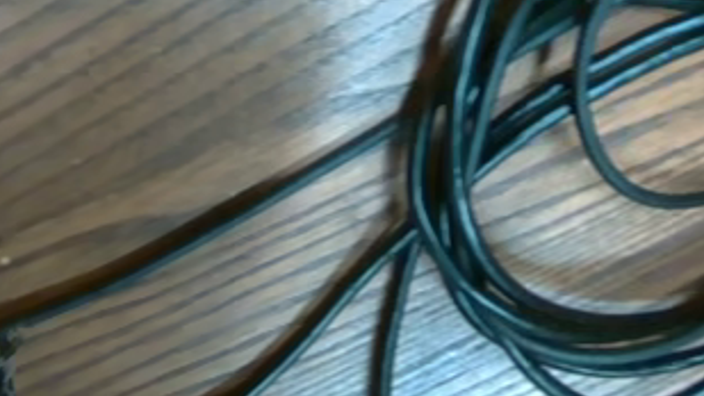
Camera distance of the spot at pixel (349,171)? Answer in centimetres. Use a full sentence.
Answer: The scene depth at the spot at pixel (349,171) is 18.5 cm.
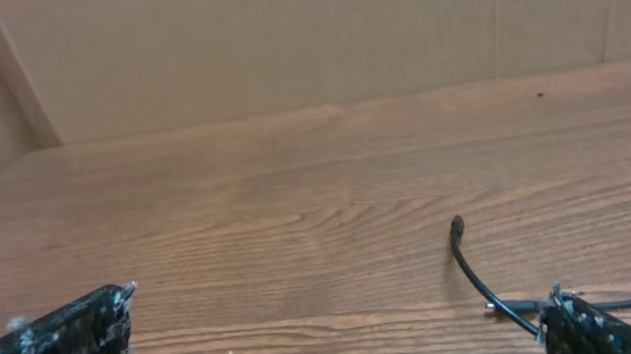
Camera distance of the spot at pixel (50,56)? Answer in centimetres. Use a full sentence.
Answer: The scene depth at the spot at pixel (50,56) is 62.3 cm.
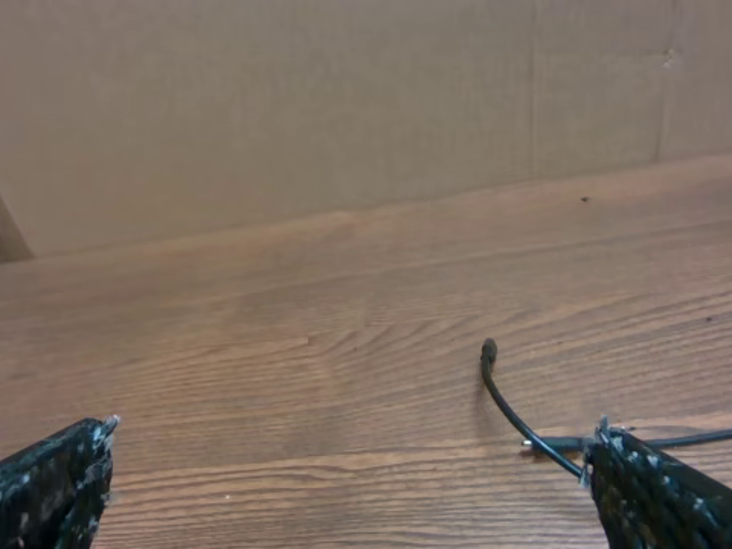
Camera distance of the spot at pixel (263,171)? Answer in centimetres. Use a full sentence.
Answer: The scene depth at the spot at pixel (263,171) is 60.4 cm.
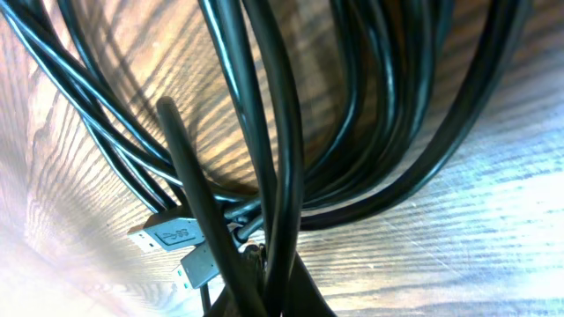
Camera distance of the spot at pixel (168,265)? Answer in centimetres. Use a full sentence.
Answer: The scene depth at the spot at pixel (168,265) is 23.0 cm.
